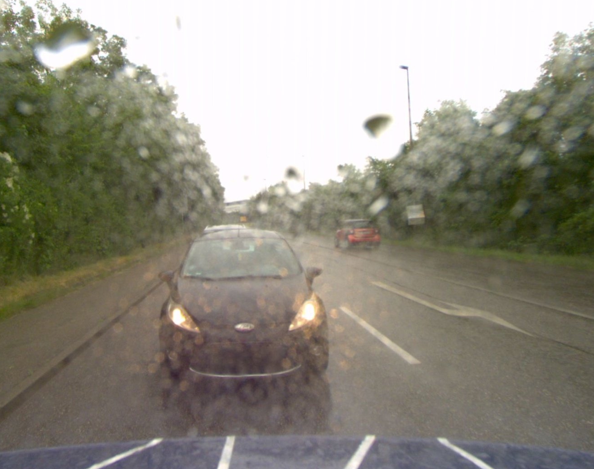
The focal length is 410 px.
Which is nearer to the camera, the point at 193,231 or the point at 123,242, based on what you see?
the point at 123,242

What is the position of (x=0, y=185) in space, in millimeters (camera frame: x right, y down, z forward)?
(-6784, -1106, 8426)

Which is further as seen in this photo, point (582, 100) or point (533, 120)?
point (533, 120)

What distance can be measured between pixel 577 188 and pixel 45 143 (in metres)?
18.8

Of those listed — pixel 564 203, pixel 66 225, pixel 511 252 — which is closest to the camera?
pixel 66 225

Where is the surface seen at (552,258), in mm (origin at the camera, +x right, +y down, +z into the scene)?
(8205, 771, 15200)

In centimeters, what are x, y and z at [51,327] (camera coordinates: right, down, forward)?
(-419, 158, 644)

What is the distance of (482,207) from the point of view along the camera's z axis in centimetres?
2272

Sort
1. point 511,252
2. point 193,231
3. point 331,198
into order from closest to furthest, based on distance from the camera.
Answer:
point 511,252, point 193,231, point 331,198

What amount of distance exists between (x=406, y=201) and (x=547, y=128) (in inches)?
406

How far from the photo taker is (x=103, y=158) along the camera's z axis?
18359 mm

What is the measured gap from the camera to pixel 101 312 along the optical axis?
7.49m

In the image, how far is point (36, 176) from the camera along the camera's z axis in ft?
34.1

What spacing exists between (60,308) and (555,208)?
1538 centimetres

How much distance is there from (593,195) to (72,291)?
16620mm

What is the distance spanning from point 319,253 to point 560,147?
9.95 m

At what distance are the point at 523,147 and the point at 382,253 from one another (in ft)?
22.4

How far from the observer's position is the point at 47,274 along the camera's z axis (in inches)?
395

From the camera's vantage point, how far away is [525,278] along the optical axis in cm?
1141

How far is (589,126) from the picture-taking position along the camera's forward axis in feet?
49.5

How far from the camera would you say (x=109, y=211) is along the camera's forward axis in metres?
16.6

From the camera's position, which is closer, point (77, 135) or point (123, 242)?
point (77, 135)

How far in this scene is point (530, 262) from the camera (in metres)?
14.4
